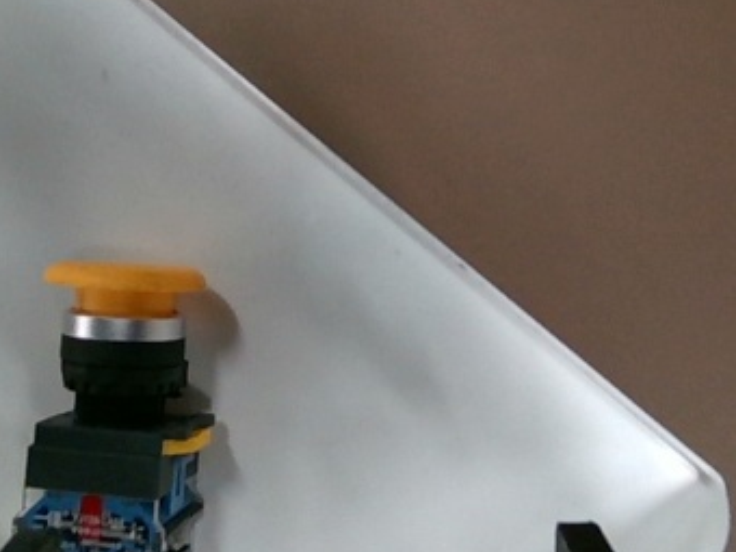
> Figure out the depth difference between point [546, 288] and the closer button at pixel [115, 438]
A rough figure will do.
9 in.
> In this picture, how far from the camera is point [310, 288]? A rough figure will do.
8 in.
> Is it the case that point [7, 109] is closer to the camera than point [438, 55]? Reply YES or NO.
YES.
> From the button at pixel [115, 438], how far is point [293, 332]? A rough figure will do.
2 in.
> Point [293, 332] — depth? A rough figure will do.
9 in.
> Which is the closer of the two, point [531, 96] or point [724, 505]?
Point [724, 505].
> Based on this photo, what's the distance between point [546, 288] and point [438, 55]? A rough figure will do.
5 in.
